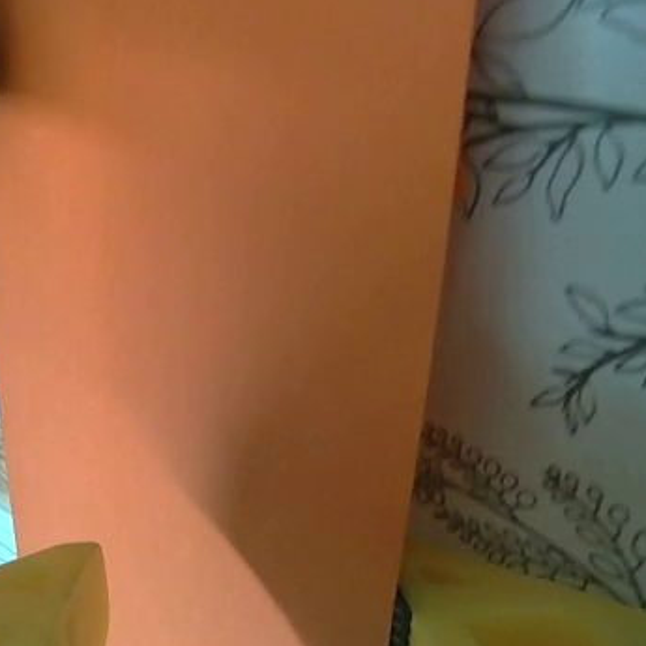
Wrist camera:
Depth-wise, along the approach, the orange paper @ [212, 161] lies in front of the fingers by 2.0 centimeters.
